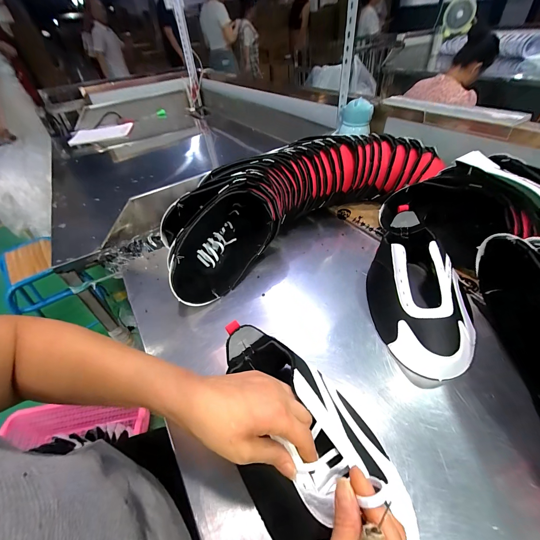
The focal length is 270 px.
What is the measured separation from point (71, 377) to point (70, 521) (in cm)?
11.7

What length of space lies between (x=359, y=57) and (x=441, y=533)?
2900 mm

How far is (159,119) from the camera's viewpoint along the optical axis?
172.2 cm

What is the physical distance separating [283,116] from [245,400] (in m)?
1.080

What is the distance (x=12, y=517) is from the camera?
14.4 centimetres

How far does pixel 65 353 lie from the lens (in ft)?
0.840

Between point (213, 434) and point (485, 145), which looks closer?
point (213, 434)

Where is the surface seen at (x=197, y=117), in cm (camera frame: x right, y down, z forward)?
(-41.7, -87.9, 155.5)

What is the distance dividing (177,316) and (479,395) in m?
0.452

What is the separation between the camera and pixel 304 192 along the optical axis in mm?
599

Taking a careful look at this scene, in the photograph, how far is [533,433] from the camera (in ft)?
1.020

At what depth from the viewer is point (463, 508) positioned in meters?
0.264

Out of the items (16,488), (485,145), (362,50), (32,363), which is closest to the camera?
(16,488)

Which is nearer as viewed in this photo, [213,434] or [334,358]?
[213,434]

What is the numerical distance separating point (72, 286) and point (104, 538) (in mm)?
588

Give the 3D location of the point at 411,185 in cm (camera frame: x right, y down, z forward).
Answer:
(29.2, -17.4, 55.9)

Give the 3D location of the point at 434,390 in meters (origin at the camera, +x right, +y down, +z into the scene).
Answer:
(0.209, 0.154, 0.345)

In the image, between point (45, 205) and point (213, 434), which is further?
point (45, 205)

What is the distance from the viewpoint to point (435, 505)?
10.52 inches

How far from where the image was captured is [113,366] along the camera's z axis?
25.1 centimetres

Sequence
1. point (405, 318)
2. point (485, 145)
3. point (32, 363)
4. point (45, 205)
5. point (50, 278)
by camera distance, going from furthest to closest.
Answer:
1. point (45, 205)
2. point (50, 278)
3. point (485, 145)
4. point (405, 318)
5. point (32, 363)

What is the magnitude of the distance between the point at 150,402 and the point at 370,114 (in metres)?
0.778

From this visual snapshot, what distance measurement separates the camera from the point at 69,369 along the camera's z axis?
24.8cm
